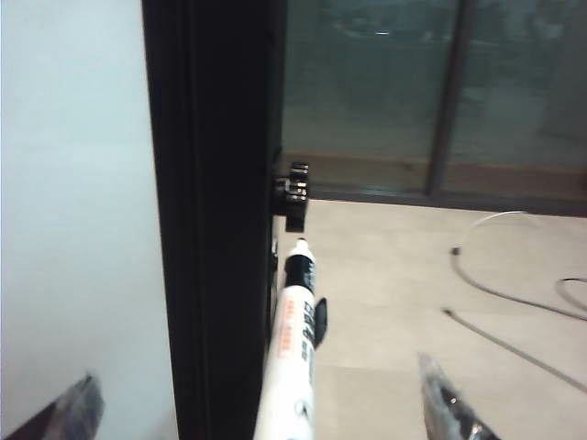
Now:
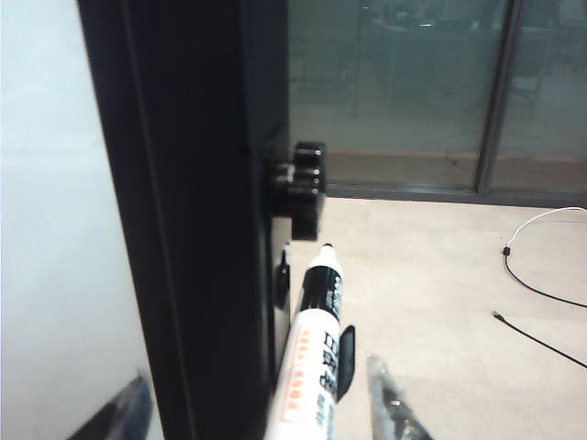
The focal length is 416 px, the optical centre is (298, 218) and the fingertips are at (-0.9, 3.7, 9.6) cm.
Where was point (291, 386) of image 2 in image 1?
[283, 336]
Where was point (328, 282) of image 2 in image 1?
[304, 267]
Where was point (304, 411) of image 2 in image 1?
[294, 351]
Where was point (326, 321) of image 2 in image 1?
[305, 294]
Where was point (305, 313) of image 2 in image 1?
[289, 288]
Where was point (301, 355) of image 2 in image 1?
[288, 316]
